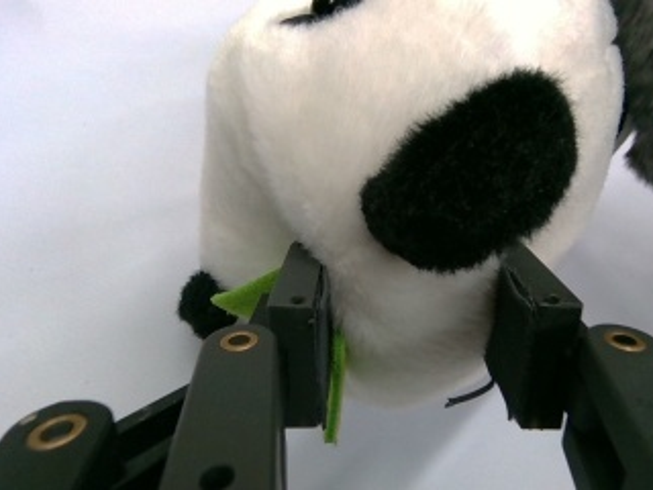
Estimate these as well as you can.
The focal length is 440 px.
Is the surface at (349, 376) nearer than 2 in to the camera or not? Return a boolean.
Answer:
False
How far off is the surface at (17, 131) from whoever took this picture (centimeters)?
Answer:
Approx. 19.3 cm.
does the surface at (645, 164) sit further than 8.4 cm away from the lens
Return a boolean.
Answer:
True
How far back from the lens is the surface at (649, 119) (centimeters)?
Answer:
Approx. 14.0 cm.
